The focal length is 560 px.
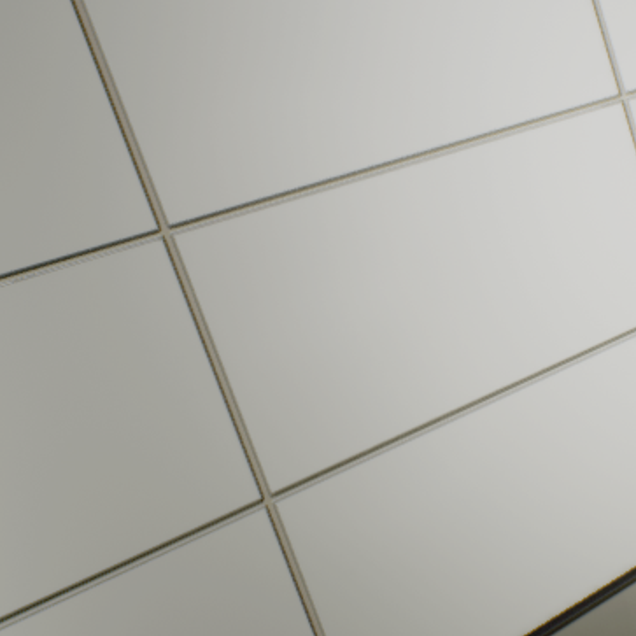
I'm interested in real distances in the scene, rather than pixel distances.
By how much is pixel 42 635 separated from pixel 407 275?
84 cm

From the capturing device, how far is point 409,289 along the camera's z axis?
1.07m

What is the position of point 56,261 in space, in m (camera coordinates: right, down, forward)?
(-0.41, -0.09, 0.97)

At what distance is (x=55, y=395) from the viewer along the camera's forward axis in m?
0.97

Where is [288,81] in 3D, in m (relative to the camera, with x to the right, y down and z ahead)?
(-0.05, -0.43, 1.02)

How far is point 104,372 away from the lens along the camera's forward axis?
981 mm

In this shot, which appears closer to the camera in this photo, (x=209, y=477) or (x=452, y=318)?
(x=209, y=477)

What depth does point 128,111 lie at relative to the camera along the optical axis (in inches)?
38.6

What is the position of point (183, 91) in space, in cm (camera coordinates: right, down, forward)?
(-22, -39, 99)

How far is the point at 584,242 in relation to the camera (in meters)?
1.13

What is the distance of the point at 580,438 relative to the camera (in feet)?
3.73

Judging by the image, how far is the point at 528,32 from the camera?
1105 millimetres

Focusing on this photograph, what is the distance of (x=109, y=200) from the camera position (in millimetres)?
978

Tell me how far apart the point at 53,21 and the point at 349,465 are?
0.90 meters

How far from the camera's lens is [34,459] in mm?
966

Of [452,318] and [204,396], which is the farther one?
[452,318]

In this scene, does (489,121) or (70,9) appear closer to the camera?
(70,9)

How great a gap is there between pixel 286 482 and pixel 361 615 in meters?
0.30

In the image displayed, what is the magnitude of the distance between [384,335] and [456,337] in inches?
5.9

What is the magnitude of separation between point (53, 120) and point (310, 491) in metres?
0.76

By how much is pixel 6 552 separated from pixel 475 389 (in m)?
0.83
